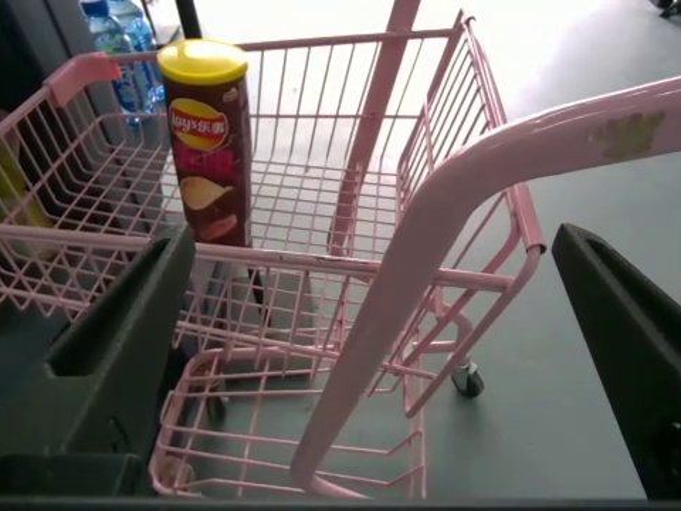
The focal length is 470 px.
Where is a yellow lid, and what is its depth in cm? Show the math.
Position in the image: (197, 61)
Opposite edges: (159, 62), (247, 62)
Size in the image = 247 − 159 = 88 px
Actual size ≈ 6.4 cm
Depth = focal length × actual size / size in the image = 470 × 6.4 / 88 = 34.2 cm
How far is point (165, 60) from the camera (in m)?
0.342
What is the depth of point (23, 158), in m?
0.504
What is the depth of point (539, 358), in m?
1.021
